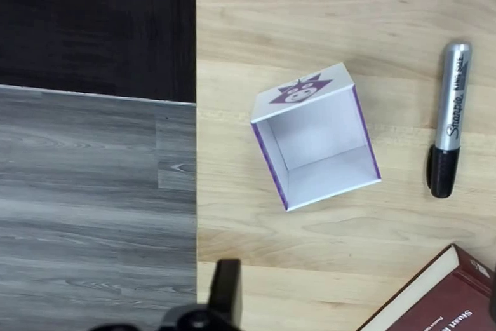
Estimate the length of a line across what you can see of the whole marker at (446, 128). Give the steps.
Actual size ~ 13.9 cm
Opposite edges: (436, 197), (460, 41)
Apparent size = sqrt((460 - 436)**2 + (197 - 41)**2) = 158 px
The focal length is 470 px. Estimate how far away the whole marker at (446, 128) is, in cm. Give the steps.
Depth = focal length * actual size / apparent size = 470 * 13.9 / 158 = 41.3 cm
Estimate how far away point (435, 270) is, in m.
0.489
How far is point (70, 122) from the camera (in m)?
1.348
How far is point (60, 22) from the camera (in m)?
1.206
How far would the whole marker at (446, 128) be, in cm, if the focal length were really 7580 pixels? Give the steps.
Depth = focal length * actual size / apparent size = 7580 * 13.9 / 158 = 666.8 cm
